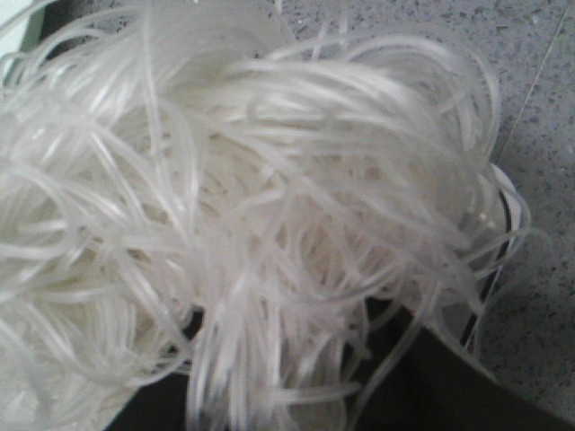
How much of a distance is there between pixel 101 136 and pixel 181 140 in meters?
0.019

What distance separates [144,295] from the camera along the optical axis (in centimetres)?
10.2

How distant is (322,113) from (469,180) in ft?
0.163

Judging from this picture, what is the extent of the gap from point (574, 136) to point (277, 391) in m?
0.157

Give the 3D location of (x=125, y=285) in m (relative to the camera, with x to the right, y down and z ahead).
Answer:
(-0.038, 0.020, 0.107)

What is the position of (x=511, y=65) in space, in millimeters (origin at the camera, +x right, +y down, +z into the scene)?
(90, -55, 177)

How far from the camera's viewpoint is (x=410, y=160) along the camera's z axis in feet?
0.378

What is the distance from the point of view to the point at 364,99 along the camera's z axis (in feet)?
0.377

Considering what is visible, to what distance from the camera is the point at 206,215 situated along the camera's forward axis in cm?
10.4

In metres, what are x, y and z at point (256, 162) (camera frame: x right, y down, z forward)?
(-0.007, -0.010, 0.108)

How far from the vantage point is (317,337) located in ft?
0.291

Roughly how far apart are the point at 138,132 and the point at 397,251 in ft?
0.235

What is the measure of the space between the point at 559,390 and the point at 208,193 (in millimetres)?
150

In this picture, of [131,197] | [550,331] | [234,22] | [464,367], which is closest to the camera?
[464,367]

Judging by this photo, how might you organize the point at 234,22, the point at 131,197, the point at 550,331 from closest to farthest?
1. the point at 131,197
2. the point at 234,22
3. the point at 550,331

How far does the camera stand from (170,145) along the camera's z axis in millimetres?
109

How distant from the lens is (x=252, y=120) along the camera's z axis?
0.112m

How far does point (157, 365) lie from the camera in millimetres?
84

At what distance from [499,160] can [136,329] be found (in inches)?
5.68

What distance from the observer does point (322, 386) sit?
0.281 feet

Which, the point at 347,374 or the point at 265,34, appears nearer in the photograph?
the point at 347,374

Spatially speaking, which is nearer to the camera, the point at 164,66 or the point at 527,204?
the point at 164,66

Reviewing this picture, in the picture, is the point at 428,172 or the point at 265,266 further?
the point at 428,172
